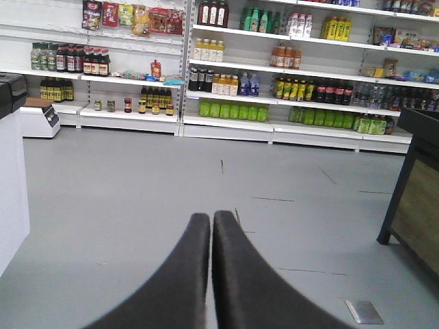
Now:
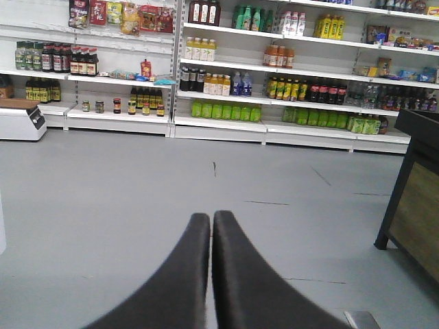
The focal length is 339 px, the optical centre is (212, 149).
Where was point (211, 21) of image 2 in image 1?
[220, 23]
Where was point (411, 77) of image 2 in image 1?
[417, 78]
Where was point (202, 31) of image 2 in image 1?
[211, 32]
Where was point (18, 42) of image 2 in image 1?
[33, 43]
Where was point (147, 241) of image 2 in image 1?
[157, 233]
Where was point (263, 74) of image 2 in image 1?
[270, 74]
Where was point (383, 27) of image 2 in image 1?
[389, 28]
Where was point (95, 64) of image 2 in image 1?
[107, 65]
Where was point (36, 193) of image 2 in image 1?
[51, 187]
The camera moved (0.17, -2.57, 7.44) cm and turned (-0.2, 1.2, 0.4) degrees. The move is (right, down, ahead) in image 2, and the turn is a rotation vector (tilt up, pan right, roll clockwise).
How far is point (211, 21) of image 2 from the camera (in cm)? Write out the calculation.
In image 1: (220, 23)
Lens distortion: small
With the camera's turn undone = (220, 23) rotated by (0.2, -1.2, -0.4) degrees = (212, 22)
Shift in x = 212 - 211 = 1 px, too small to triangulate
Estimated depth ≈ 292.8 cm
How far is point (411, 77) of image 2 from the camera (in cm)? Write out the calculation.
In image 1: (417, 78)
Lens distortion: small
With the camera's turn undone = (417, 78) rotated by (0.2, -1.2, -0.4) degrees = (407, 76)
Shift in x = 407 - 411 = -4 px, too small to triangulate
Estimated depth ≈ 340.8 cm
